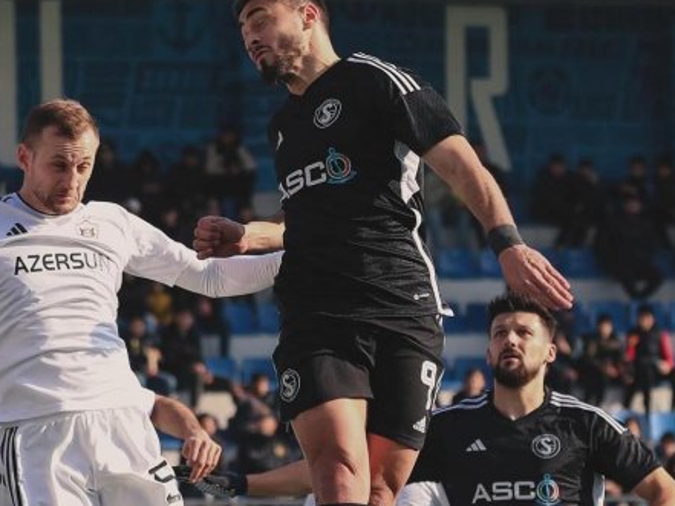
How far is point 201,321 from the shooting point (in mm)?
25608

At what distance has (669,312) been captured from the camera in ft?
92.1

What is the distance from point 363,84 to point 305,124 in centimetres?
24

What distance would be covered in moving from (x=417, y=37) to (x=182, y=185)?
19.2ft

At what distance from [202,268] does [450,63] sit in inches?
925

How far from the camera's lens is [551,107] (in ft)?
107

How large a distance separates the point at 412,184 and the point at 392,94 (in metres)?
0.34

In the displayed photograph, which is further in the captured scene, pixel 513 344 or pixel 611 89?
pixel 611 89

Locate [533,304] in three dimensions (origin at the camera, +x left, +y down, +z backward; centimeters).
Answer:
(-73, 19, -890)

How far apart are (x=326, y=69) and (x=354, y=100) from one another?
0.66 ft

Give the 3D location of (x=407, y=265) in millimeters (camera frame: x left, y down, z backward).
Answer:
(-226, 39, -7656)

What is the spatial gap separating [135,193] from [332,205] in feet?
62.9

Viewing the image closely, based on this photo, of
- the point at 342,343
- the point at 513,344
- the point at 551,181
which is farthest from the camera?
the point at 551,181

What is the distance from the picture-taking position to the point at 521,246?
22.5 feet

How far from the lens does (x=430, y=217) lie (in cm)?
2893

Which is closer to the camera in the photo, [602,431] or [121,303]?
[602,431]

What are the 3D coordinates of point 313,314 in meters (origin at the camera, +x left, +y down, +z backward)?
(0.08, 0.19, -7.59)

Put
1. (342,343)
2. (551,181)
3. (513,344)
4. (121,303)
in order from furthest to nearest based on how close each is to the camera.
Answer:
1. (551,181)
2. (121,303)
3. (513,344)
4. (342,343)

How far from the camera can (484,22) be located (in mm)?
32013

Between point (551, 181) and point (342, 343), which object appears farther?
point (551, 181)

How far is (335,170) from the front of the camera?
762 cm

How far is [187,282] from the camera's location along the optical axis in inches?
332

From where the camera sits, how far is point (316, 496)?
7.33 metres
